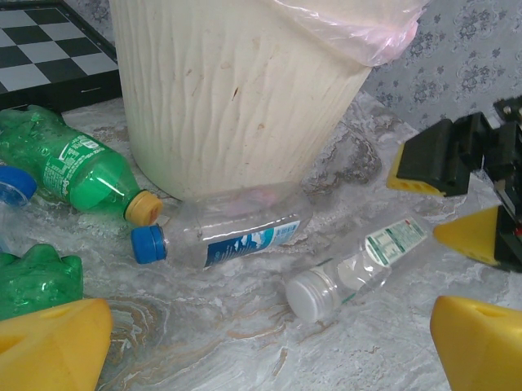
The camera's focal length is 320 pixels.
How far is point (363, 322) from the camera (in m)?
0.305
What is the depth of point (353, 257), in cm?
28.6
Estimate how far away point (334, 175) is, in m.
0.431
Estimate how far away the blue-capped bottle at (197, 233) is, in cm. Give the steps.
Real size ≈ 16.2 cm
Endpoints: (133, 250), (311, 205)
Size in pixels = √((311 - 133)² + (250 - 205)²) = 184 px
Distance = focal length × real size / size in pixels = 320 × 16.2 / 184 = 28.2 cm
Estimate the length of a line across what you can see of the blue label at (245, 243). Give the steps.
Real size ≈ 8.8 cm
Endpoints: (207, 256), (297, 228)
Size in pixels = √((297 - 207)² + (256 - 228)²) = 94 px
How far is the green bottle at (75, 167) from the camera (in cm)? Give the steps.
Real size ≈ 5.7 cm
Endpoints: (58, 196), (94, 139)
Size in pixels = √((94 - 58)² + (196 - 139)²) = 67 px
Distance = focal length × real size / size in pixels = 320 × 5.7 / 67 = 27.2 cm
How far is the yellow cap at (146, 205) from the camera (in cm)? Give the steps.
Real size ≈ 2.8 cm
Endpoints: (135, 223), (153, 195)
Size in pixels = √((153 - 135)² + (223 - 195)²) = 33 px
Distance = focal length × real size / size in pixels = 320 × 2.8 / 33 = 27.2 cm
